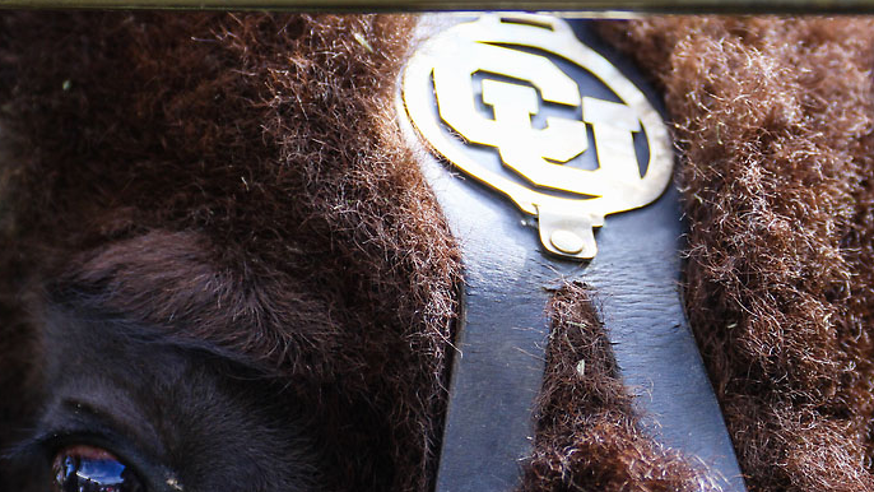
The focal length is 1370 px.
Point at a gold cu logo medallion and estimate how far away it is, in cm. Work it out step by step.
Location: (512, 114)
Endpoints: (423, 45), (652, 200)
Size in pixels = √((652 - 423)² + (200 - 45)²) = 277 px
Real size ≈ 9.5 cm
Distance from the camera = focal length · real size / size in pixels = 1370 · 9.5 / 277 = 47.0 cm
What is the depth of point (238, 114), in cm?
47.5
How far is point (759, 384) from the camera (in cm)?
44.5
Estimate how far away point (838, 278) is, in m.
0.472
